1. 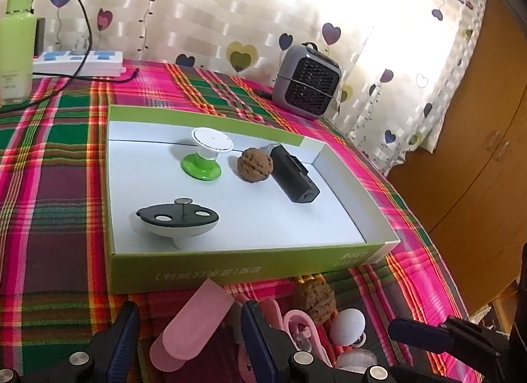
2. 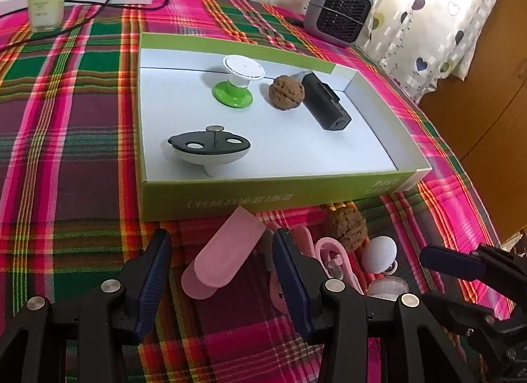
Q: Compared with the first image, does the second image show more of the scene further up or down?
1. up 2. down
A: 2. down
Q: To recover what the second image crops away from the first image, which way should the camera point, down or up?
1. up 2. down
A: 1. up
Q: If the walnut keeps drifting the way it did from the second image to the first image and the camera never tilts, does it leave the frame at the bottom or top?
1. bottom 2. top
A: 1. bottom
